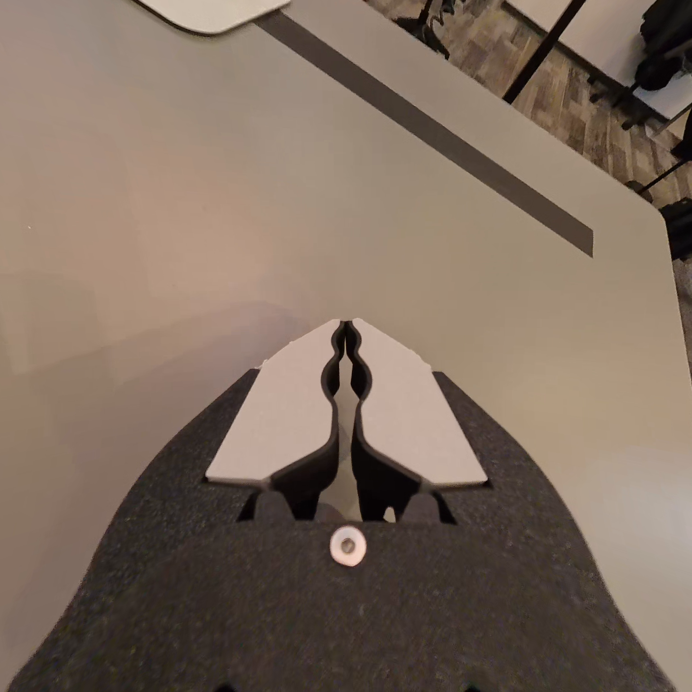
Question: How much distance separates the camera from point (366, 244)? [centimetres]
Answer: 21.1 centimetres

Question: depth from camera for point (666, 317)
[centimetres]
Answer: 29.7 centimetres

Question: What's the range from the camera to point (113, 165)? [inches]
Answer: 6.8 inches

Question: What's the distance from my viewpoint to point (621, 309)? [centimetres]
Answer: 27.8 centimetres

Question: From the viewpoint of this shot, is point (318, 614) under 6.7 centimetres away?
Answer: yes

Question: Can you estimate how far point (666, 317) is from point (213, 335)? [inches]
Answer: 16.7 inches

